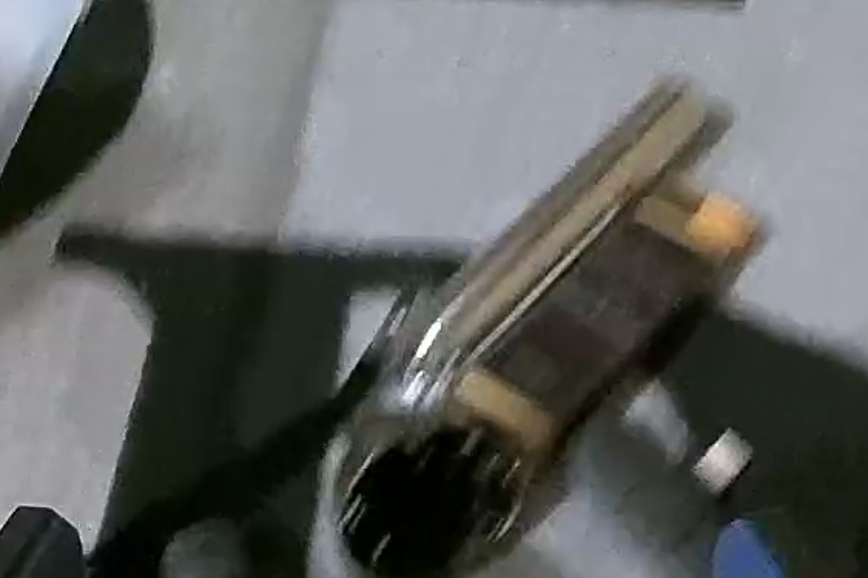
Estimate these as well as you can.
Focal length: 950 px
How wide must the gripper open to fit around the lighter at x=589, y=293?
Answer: 4.1 cm
